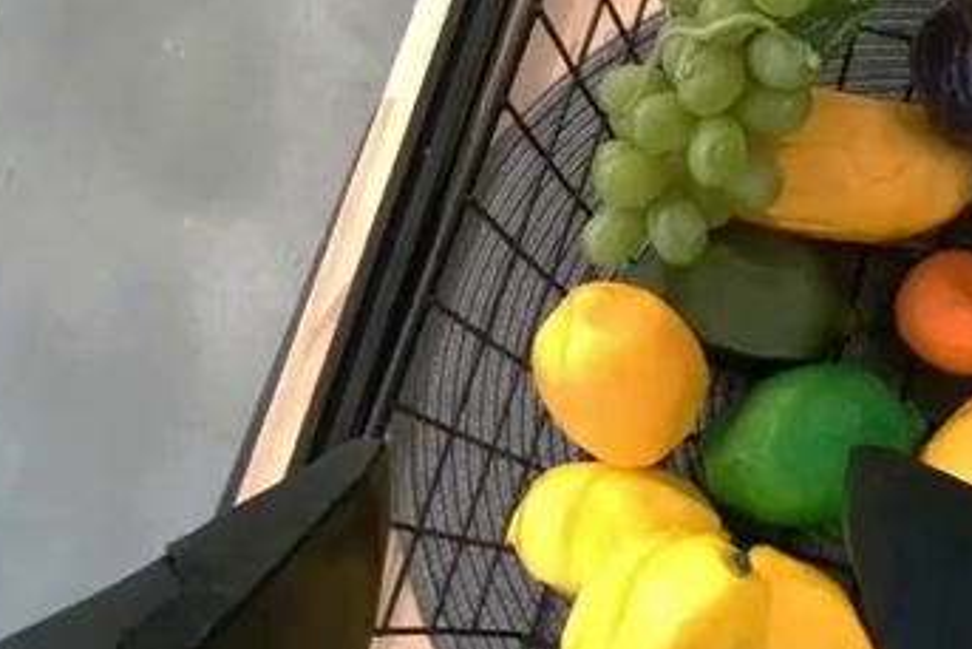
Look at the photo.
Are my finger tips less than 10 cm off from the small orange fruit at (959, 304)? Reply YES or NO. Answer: NO
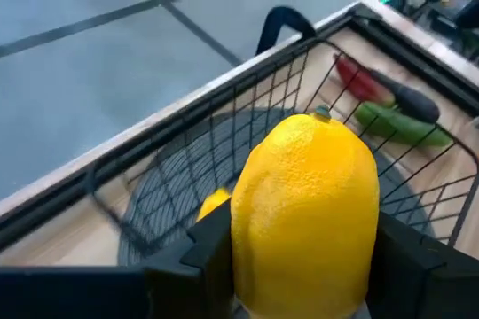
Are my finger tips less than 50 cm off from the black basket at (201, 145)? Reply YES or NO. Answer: YES
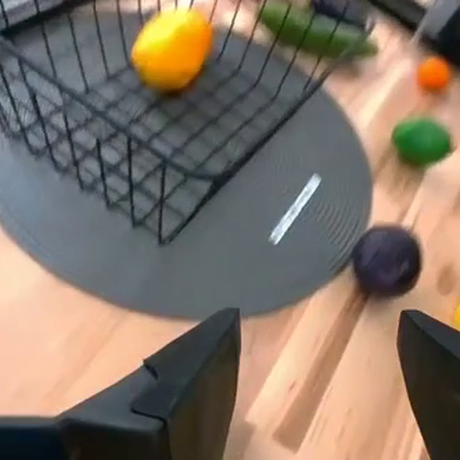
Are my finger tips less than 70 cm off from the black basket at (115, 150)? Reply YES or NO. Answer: YES
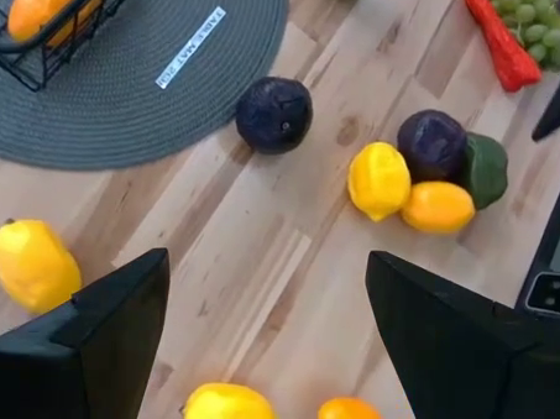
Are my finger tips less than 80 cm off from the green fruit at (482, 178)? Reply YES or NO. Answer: YES
